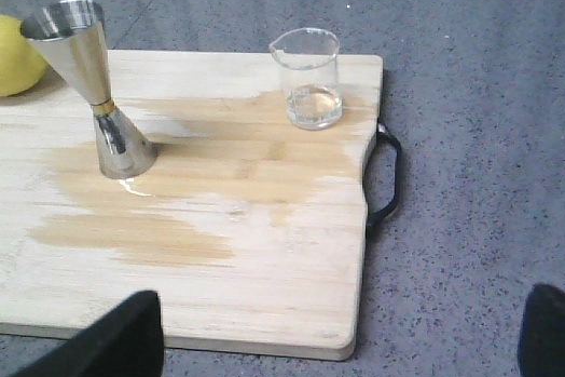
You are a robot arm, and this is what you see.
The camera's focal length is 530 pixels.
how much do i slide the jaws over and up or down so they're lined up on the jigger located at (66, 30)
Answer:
16.5 centimetres left and 4.3 centimetres up.
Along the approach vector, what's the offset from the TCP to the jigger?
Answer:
23.1 centimetres forward.
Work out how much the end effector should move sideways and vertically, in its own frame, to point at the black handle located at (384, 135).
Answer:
The alignment correction needed for the black handle located at (384, 135) in the end effector's frame is 3.1 centimetres right and 3.9 centimetres down.
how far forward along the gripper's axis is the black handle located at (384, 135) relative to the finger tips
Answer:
About 29.3 centimetres.
